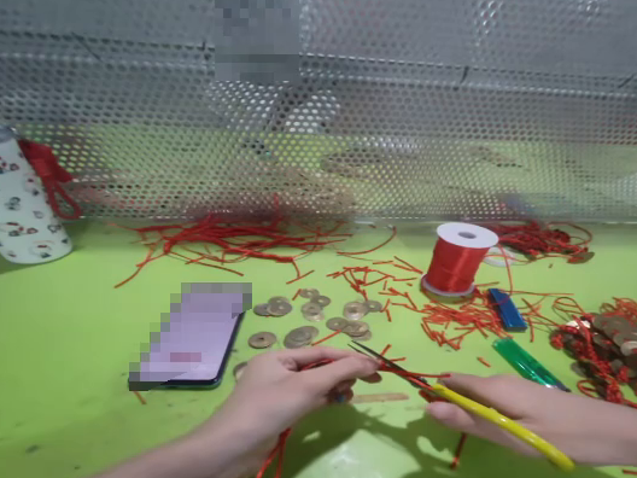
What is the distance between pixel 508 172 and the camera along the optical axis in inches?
36.48

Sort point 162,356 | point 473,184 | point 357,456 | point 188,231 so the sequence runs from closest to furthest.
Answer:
point 357,456, point 162,356, point 188,231, point 473,184

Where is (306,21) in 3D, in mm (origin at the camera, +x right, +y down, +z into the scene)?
(-12, -379, 575)

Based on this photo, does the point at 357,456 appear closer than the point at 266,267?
Yes

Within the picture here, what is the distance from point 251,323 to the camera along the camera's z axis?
0.39m

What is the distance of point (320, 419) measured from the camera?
0.926 ft

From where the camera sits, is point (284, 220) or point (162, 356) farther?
point (284, 220)

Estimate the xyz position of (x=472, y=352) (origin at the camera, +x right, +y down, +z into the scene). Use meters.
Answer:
(0.153, 0.150, 0.349)

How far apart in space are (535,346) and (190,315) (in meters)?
0.36

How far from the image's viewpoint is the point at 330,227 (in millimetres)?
609

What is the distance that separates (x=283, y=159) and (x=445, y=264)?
41.0 cm

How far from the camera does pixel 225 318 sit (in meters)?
0.39

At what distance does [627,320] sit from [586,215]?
15.98 inches

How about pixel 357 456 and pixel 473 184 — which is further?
pixel 473 184

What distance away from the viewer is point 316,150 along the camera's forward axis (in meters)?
0.79

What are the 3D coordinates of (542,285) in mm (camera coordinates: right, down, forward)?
(304, 82, 482)

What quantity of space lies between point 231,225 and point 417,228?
0.28m

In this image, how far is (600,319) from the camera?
363mm

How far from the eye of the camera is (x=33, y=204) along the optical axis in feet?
1.50

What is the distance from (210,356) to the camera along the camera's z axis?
1.096 ft

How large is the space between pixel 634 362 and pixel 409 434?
0.23 metres

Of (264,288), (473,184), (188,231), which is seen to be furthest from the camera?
(473,184)

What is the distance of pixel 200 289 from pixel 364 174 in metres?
0.54
